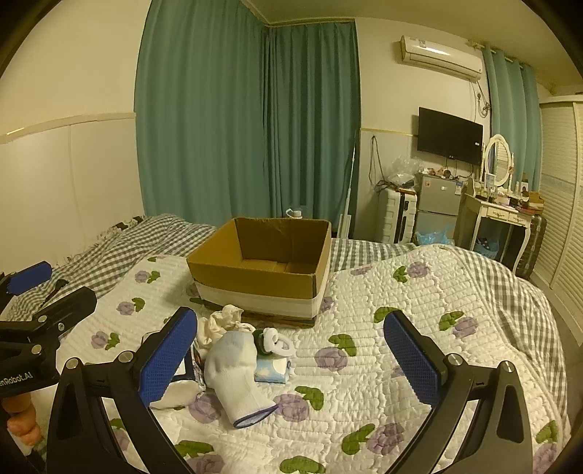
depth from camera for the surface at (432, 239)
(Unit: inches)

roughly 54.9 in

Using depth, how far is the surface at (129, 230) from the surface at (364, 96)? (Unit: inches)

roughly 84.5 in

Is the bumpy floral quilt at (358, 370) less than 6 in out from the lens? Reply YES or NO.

NO

